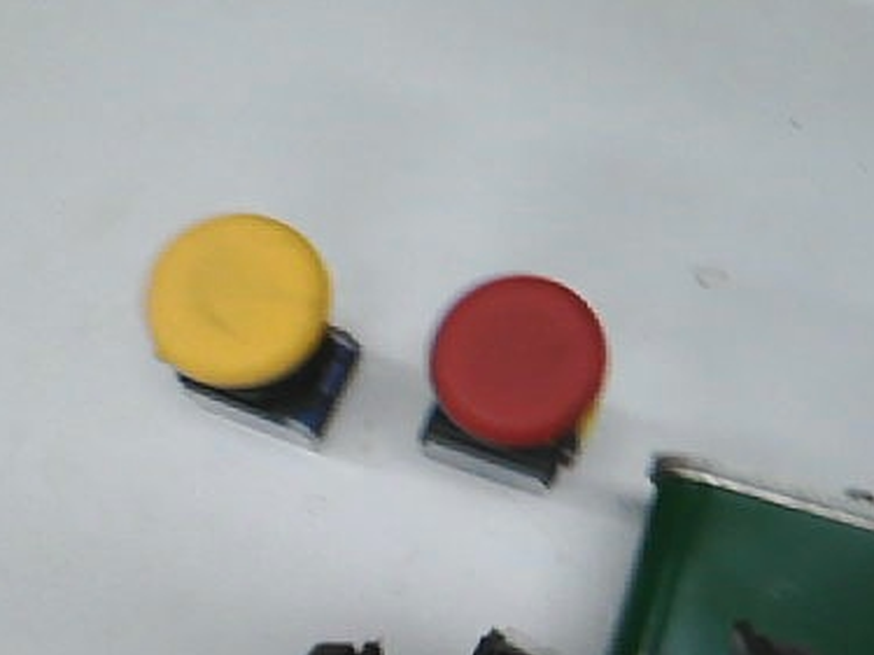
As a shutter curtain closes across the frame starting from the right, which is hidden last, the red button located at x=520, y=348 or the yellow button located at x=241, y=290?

the yellow button

In a mirrored, selfie-style preview of this shot, which way from the red button located at x=520, y=348 is the yellow button located at x=241, y=290: left or right?

right

